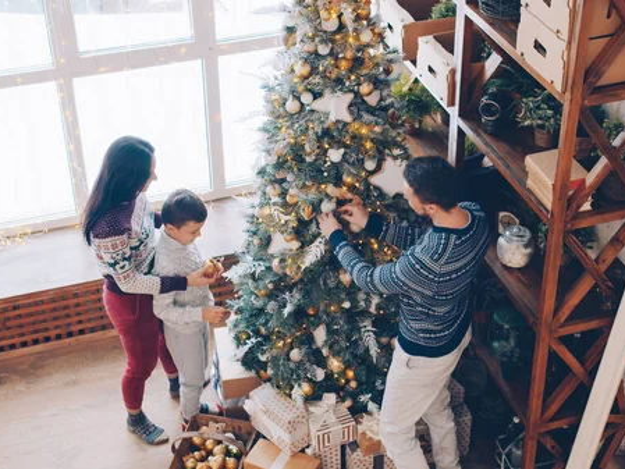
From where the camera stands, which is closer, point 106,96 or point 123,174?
point 123,174

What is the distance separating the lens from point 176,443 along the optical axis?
3.99 m

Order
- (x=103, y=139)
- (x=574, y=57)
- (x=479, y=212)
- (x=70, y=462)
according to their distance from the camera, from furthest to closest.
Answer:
1. (x=103, y=139)
2. (x=70, y=462)
3. (x=479, y=212)
4. (x=574, y=57)

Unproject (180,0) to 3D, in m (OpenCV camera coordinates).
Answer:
(-0.65, -1.14, 4.40)

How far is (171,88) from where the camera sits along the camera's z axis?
15.1 ft

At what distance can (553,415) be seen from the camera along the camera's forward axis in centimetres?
340

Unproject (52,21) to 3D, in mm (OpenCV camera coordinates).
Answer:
(-1223, -1001, 4233)

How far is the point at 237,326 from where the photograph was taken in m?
3.86

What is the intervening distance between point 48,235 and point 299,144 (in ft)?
6.49

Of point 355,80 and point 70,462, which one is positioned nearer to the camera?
point 355,80

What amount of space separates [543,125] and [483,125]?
0.28 m

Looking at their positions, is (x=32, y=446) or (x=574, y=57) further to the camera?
(x=32, y=446)

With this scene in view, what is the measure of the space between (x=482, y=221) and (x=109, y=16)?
2.21 metres

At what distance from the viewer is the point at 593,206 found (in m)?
2.97

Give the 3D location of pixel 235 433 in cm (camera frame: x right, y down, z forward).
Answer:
(-33, 85, 386)

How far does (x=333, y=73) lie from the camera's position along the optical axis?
3174 mm

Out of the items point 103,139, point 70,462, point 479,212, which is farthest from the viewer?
point 103,139

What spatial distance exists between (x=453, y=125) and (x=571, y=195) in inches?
31.9

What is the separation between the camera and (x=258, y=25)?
4.61 m

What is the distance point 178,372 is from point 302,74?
1508 millimetres

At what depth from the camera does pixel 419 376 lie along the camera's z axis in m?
3.36

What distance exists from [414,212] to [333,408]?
0.88m

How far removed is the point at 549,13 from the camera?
8.59ft
